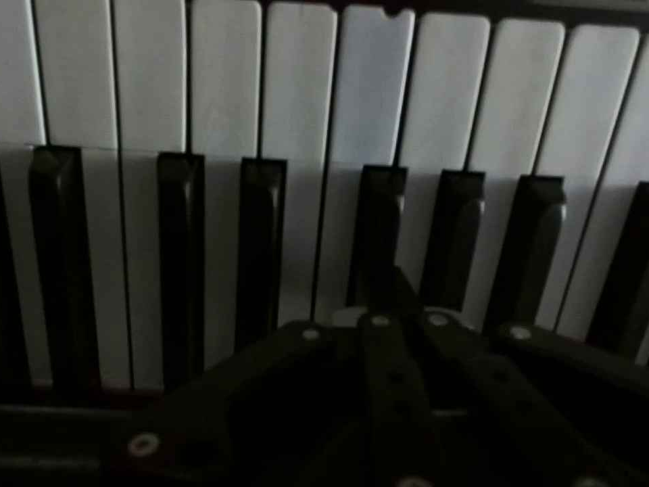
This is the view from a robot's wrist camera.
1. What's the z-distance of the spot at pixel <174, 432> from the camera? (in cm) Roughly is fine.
9 cm.
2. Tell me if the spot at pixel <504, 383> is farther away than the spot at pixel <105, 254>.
No.
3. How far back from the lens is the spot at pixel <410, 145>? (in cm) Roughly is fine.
17 cm.
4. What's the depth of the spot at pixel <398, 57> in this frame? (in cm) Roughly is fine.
16 cm.
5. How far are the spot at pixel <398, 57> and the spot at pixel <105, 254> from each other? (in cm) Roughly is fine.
12 cm.
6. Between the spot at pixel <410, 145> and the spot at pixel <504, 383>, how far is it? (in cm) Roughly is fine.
9 cm.
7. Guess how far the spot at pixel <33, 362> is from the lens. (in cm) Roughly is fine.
18 cm.
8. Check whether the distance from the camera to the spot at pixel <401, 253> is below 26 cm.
Yes.
